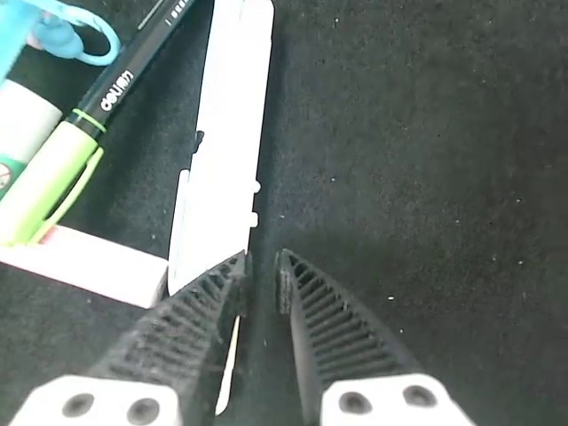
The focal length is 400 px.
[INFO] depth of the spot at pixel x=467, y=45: 15.7 cm
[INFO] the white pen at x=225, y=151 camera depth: 14.0 cm
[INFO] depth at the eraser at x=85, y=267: 12.5 cm
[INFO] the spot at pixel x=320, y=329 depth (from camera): 9.5 cm
